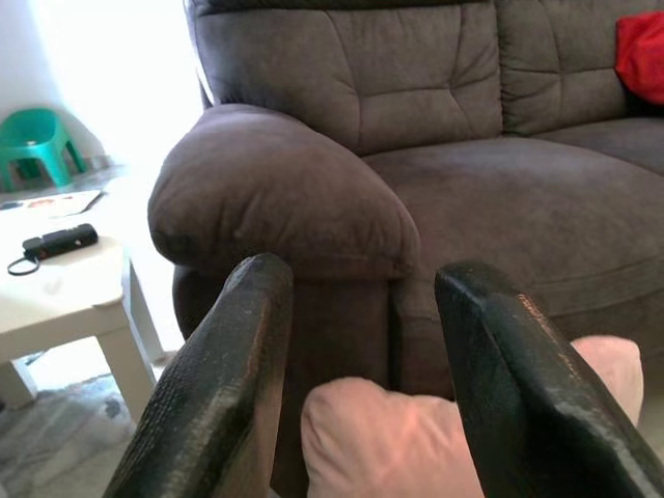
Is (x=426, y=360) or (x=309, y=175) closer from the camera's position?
(x=309, y=175)

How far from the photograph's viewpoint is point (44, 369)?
3.382 ft

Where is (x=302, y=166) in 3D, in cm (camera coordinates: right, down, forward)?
(-2.8, -7.5, 40.0)

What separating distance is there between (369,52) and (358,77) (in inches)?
2.39

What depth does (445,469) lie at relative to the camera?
42.2 centimetres

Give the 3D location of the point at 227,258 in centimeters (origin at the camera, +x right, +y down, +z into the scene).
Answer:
(-9.4, 1.2, 37.8)

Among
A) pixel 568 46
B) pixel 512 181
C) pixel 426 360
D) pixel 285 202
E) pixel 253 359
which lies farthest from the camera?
pixel 568 46

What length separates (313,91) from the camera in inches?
33.93

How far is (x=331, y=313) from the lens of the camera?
0.45m

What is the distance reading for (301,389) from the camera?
499 millimetres

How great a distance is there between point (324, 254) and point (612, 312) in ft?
1.34

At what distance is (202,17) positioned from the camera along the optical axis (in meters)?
0.87

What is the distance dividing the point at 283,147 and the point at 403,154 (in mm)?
466

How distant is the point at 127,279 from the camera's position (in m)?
0.71

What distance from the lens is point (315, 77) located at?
86.3 centimetres

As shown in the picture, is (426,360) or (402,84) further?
(402,84)

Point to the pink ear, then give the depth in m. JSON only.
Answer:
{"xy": [395, 441], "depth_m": 0.433}

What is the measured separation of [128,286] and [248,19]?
22.85 inches
